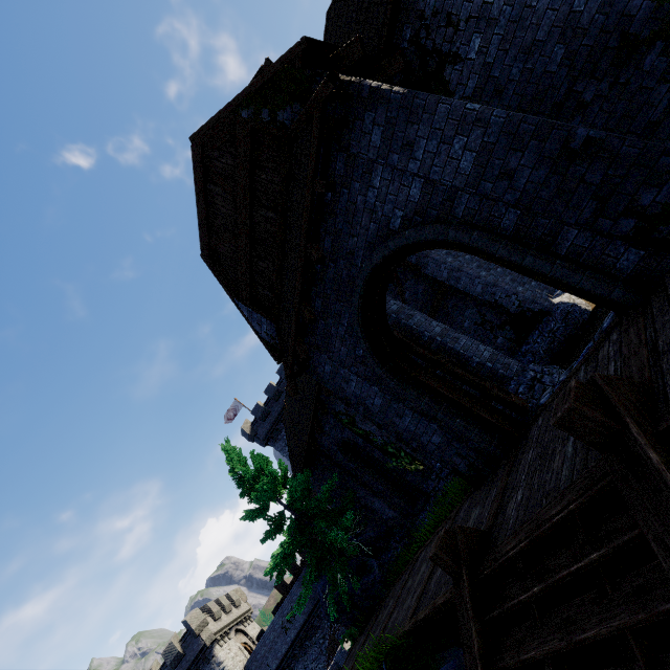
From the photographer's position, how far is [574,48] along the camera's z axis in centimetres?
568

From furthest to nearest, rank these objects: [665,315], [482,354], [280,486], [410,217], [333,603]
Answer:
[280,486]
[333,603]
[482,354]
[410,217]
[665,315]

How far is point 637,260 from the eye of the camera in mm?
4074

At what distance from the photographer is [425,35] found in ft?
22.3

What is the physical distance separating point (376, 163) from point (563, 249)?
3064mm

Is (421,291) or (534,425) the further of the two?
(421,291)

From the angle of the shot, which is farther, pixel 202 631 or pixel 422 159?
pixel 202 631

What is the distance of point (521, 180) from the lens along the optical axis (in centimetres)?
438

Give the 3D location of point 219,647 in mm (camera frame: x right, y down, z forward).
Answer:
(-11034, 29806, 31953)

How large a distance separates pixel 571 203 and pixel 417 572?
8.88 metres

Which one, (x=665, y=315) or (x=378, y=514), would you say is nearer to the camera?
(x=665, y=315)

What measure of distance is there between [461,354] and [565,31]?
6.79 meters

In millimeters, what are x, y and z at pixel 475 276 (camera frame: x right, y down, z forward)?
(5648, -2331, 13438)

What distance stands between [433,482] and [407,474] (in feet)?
4.27

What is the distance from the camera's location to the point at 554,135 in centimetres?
400

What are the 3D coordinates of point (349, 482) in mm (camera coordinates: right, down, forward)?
(654, 6802, 15492)

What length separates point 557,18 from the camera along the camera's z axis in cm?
564

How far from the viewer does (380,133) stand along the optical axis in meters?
5.18

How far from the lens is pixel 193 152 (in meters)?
7.89

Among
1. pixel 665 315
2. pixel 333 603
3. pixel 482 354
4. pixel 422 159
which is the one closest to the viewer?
pixel 665 315

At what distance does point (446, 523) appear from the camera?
27.8ft

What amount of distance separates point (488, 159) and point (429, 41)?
4292 millimetres

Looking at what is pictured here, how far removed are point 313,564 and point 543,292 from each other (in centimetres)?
1437
